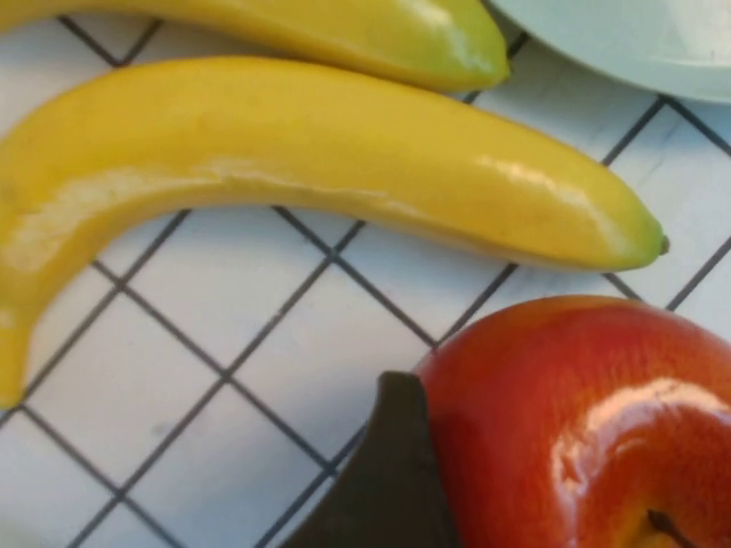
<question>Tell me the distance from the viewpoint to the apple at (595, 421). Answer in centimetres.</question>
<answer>9.1 centimetres.</answer>
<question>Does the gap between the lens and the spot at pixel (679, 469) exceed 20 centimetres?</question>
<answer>No.</answer>
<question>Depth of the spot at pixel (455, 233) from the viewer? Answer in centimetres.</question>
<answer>17.0 centimetres.</answer>
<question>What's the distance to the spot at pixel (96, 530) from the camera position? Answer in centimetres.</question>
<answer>20.6 centimetres.</answer>
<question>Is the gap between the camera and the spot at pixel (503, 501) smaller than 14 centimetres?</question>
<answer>Yes.</answer>
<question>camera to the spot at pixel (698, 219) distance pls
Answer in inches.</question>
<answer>7.5 inches.</answer>
